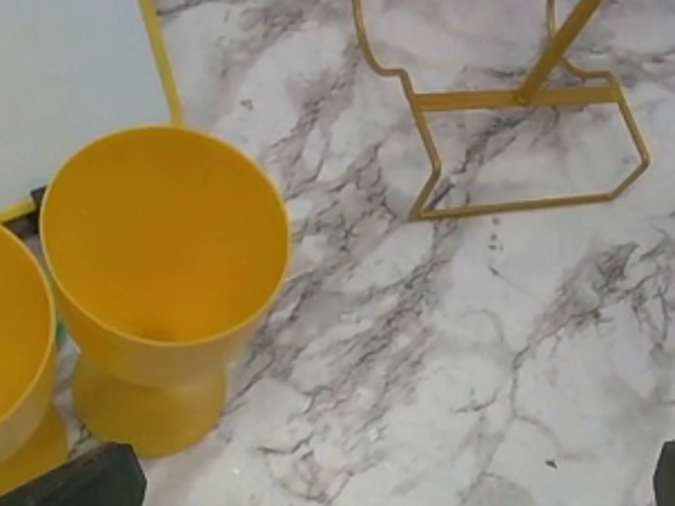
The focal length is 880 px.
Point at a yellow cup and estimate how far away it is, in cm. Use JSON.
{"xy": [165, 230], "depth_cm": 35.3}
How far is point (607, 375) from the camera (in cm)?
53.9
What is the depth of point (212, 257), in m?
0.36
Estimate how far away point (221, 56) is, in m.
0.53
